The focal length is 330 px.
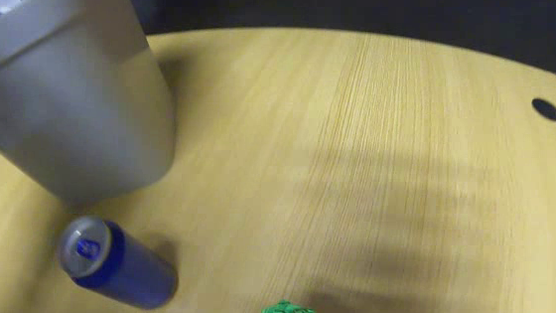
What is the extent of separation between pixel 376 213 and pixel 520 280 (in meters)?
0.139

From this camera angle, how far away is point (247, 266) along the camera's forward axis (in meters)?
0.228

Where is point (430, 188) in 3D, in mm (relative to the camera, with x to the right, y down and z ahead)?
(127, 27, 245)

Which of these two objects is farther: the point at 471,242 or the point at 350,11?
the point at 350,11

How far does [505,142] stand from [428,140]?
0.087 meters

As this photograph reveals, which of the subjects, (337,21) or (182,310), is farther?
(337,21)

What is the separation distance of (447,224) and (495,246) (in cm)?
4.8

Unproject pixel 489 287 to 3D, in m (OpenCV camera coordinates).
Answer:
(0.160, 0.104, 0.183)

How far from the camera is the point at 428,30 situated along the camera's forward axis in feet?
1.160

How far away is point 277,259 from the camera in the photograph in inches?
8.98

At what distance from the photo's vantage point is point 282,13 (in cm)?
41.5

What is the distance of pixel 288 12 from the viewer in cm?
41.1

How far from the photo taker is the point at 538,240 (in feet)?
0.643

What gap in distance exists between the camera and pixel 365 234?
23.0cm

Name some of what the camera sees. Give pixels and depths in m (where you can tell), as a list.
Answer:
- blue pop can [116, 262]
- worktop [416, 210]: 0.235 m
- white bin [69, 100]

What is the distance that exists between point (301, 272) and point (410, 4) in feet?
1.181

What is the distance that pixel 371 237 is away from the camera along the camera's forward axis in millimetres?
227

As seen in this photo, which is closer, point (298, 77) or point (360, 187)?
point (360, 187)
